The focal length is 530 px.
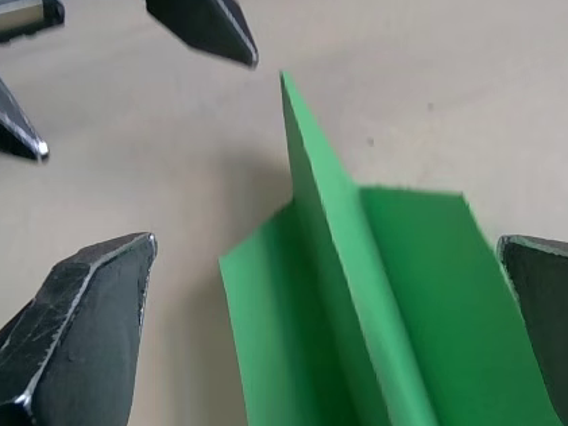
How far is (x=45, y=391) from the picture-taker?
0.061m

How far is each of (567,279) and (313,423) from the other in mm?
81

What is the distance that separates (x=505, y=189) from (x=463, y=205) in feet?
0.137

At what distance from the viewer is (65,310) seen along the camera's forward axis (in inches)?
2.72

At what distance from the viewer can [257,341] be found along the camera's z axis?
0.155 metres

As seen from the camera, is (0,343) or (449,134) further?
(449,134)

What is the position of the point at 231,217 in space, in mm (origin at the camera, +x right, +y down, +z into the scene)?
(-19, 2, 196)

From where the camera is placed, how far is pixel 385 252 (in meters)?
0.159

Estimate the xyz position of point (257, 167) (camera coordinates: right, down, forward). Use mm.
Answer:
(-10, -18, 205)

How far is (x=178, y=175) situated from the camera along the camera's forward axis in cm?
21.1

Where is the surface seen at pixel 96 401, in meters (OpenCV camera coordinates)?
(-0.025, 0.025, 0.073)

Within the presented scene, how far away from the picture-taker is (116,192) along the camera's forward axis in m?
0.212

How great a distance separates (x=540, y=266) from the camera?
88mm

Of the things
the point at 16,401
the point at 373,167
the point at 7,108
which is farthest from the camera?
the point at 373,167

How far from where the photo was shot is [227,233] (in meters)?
0.192

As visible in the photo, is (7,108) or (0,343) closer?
(0,343)

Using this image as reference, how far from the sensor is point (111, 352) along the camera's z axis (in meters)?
0.078

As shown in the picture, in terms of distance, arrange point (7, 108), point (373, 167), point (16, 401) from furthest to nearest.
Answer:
point (373, 167) → point (7, 108) → point (16, 401)

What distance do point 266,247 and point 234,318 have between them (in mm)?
28

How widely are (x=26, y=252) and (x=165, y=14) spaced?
0.104 metres

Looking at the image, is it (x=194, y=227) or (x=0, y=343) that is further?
(x=194, y=227)
